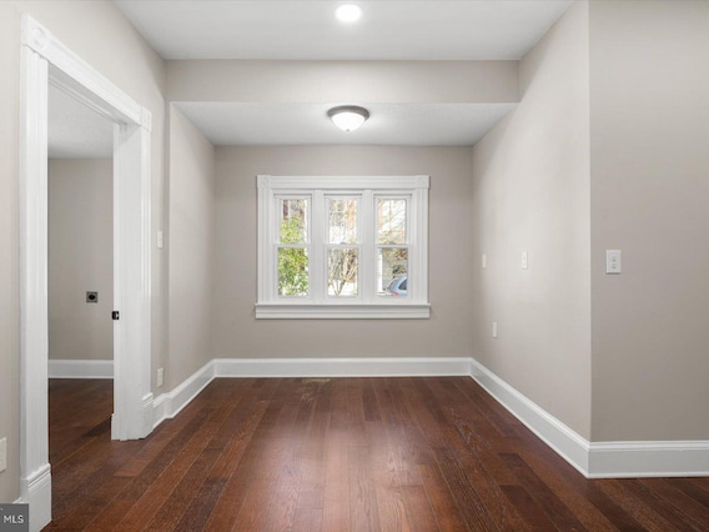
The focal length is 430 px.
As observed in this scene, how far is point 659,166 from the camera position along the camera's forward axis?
243 cm

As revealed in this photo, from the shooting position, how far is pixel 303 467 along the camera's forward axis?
8.04ft

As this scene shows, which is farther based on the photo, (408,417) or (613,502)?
(408,417)

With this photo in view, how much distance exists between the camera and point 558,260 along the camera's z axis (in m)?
2.75

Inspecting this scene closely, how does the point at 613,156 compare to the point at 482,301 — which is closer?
the point at 613,156

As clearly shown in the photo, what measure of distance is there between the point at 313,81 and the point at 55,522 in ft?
10.3

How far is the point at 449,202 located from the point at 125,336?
3.30 metres

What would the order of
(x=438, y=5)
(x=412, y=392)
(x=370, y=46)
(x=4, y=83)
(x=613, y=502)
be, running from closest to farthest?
(x=4, y=83) → (x=613, y=502) → (x=438, y=5) → (x=370, y=46) → (x=412, y=392)

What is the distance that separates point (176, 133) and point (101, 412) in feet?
7.67

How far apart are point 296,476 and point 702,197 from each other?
107 inches

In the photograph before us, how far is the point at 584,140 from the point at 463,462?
1972mm

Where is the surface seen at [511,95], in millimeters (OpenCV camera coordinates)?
(1220, -1330, 3382)

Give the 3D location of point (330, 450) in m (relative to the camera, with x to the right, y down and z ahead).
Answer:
(-0.15, 1.15, 2.68)

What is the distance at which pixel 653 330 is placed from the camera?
2.43 meters

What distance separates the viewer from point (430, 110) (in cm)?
351

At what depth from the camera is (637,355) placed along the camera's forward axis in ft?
7.94

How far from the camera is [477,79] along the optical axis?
133 inches

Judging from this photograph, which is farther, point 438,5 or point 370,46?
point 370,46

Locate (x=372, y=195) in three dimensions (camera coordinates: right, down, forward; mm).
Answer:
(190, -752, 4574)

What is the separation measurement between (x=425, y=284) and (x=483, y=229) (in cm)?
83

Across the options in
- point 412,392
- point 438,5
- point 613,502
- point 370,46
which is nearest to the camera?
point 613,502

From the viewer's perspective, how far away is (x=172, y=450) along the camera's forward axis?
2.66 metres

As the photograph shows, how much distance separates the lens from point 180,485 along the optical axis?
2.24 meters
